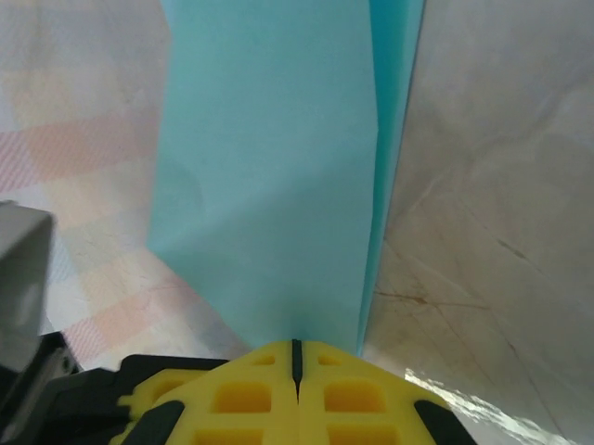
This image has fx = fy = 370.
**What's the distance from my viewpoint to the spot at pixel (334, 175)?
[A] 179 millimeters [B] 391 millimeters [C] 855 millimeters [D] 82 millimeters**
[D] 82 millimeters

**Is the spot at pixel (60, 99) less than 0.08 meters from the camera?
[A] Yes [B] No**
[B] No

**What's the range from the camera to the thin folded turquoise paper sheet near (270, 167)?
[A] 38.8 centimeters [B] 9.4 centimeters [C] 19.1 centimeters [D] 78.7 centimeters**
[B] 9.4 centimeters

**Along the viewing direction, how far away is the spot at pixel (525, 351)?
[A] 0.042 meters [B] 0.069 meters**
[B] 0.069 meters

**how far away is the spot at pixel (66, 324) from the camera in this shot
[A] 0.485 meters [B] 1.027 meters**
[A] 0.485 meters

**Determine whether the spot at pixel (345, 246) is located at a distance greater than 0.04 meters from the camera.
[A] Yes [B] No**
[A] Yes

